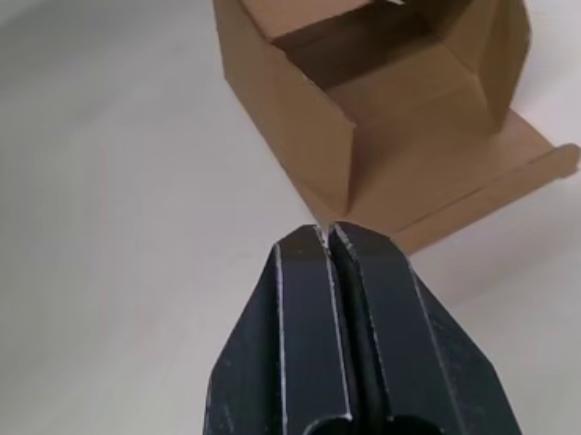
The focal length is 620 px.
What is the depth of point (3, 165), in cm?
29.7
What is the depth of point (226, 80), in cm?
30.6
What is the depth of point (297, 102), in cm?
23.5
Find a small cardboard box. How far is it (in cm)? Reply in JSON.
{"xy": [413, 145], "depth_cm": 27.1}
